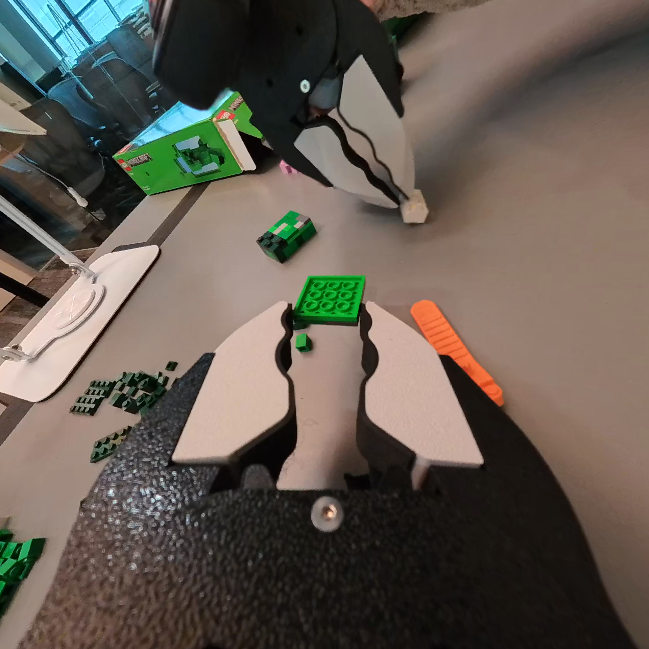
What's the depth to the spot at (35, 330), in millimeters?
367 millimeters
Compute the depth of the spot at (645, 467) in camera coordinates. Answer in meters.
0.103 meters
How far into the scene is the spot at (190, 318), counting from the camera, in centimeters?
26.4 centimeters
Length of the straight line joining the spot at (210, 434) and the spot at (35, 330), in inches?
18.5 inches
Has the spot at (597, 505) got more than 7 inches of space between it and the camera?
no
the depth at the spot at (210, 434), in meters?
0.067 meters
